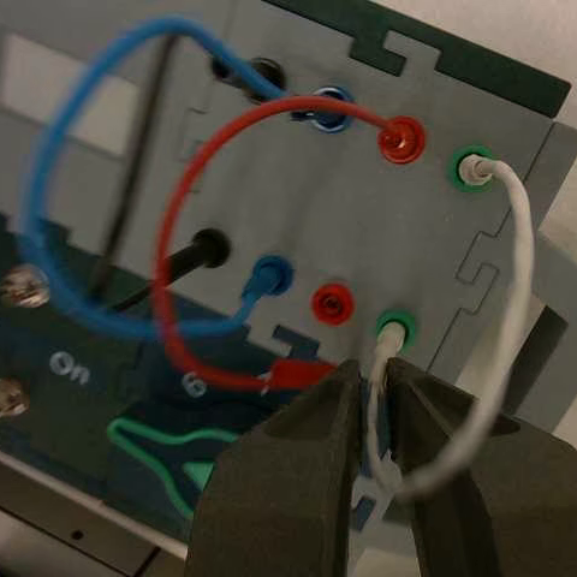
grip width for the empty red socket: 1.4 centimetres
